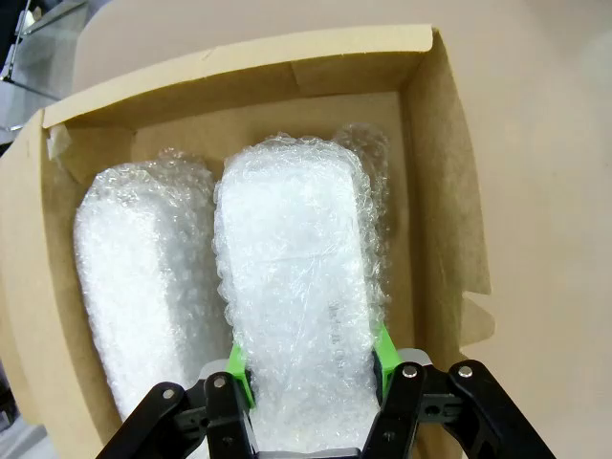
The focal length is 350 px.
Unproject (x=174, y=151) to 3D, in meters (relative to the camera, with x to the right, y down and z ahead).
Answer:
(-0.087, -0.054, 0.209)

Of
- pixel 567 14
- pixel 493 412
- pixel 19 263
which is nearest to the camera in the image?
pixel 493 412

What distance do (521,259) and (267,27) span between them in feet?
0.744

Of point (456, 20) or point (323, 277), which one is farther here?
point (456, 20)

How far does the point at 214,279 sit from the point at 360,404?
9.6cm

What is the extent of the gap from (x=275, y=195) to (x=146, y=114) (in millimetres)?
110

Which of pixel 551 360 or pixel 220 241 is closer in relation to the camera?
pixel 220 241

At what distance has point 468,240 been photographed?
129mm

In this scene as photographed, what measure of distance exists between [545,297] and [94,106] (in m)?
0.288

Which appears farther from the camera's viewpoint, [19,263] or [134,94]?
[19,263]

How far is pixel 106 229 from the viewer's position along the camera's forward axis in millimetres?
139

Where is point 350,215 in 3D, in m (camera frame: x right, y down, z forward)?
(0.014, -0.007, 0.115)

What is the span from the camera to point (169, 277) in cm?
14.8

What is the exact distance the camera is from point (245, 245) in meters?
0.115

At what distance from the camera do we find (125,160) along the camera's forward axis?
206 mm

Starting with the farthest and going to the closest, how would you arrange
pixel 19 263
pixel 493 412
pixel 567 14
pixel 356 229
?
pixel 567 14 > pixel 19 263 > pixel 356 229 > pixel 493 412

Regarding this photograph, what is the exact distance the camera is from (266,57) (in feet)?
0.380

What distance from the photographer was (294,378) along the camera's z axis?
0.121 metres

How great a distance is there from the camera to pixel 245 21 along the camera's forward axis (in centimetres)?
20.1

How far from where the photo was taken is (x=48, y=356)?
0.147 metres

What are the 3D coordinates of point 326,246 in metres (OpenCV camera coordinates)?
(0.006, 0.004, 0.115)

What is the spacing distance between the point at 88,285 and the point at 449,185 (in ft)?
0.562

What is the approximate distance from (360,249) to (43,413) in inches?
9.83
